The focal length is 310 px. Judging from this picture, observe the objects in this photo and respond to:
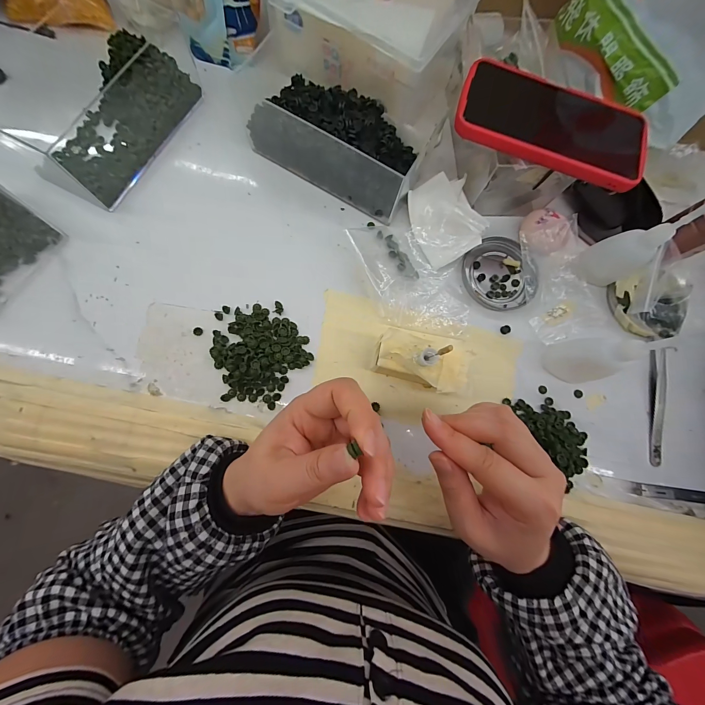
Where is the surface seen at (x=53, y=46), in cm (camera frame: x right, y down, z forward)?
(-33.8, -34.6, 34.6)

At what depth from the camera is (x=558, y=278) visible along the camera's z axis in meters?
0.32

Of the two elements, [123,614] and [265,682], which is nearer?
[265,682]

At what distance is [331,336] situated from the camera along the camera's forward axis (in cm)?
29.7

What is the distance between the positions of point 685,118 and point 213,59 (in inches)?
20.03

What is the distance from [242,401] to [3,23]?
513mm

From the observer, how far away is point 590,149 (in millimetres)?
442

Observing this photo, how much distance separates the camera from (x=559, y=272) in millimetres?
317

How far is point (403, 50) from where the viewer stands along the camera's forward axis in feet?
0.88

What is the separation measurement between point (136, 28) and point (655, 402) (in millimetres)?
671

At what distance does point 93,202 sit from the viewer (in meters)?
0.30

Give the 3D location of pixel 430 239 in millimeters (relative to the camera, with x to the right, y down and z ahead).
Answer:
(81, -117, 315)

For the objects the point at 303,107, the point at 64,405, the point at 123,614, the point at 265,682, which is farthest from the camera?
the point at 303,107

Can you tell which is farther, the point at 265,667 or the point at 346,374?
the point at 346,374

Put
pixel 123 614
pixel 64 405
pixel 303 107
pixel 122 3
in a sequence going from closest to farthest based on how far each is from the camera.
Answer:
pixel 123 614 < pixel 64 405 < pixel 303 107 < pixel 122 3

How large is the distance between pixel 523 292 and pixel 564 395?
11.1cm

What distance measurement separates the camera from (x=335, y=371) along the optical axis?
0.29 metres

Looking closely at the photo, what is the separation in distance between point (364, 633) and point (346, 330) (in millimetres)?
234

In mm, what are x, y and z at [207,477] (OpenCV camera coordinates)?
(-104, 89, 218)

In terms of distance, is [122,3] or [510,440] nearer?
[510,440]

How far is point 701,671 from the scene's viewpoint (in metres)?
0.54

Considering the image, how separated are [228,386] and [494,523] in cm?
23.2

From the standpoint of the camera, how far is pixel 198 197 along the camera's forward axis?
1.018ft
